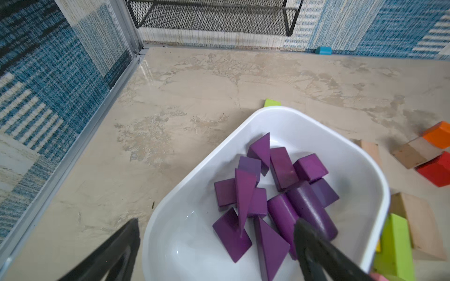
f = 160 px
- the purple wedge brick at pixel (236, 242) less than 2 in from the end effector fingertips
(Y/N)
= N
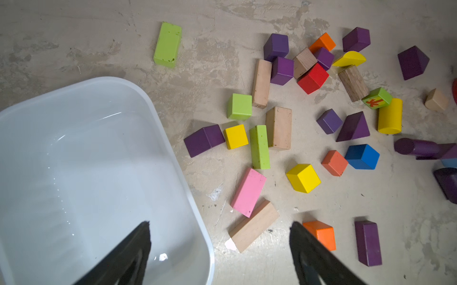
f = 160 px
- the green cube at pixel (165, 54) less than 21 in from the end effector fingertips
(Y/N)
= Y
